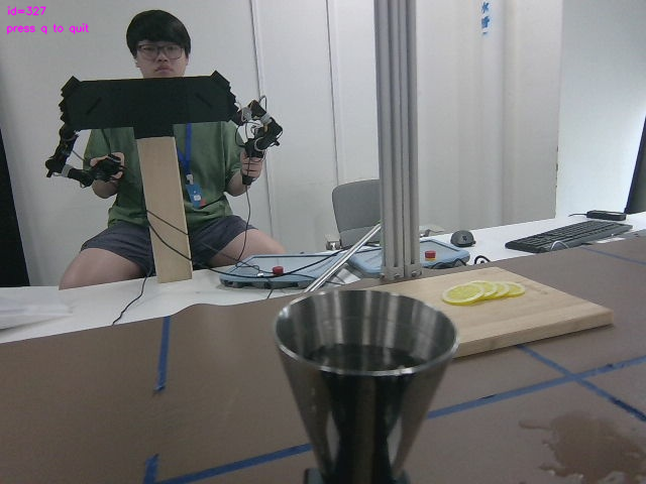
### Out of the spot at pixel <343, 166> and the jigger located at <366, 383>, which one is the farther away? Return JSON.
{"estimate": "spot at pixel <343, 166>"}

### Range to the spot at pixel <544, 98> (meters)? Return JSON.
{"estimate_m": 2.40}

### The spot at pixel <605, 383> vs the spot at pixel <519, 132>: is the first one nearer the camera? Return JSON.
{"estimate": true}

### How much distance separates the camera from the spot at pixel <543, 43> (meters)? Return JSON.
{"estimate_m": 2.36}

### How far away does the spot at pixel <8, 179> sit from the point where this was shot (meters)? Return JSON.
{"estimate_m": 2.17}

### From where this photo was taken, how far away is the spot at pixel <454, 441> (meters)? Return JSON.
{"estimate_m": 0.38}

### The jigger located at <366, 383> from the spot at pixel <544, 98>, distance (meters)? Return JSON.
{"estimate_m": 2.63}

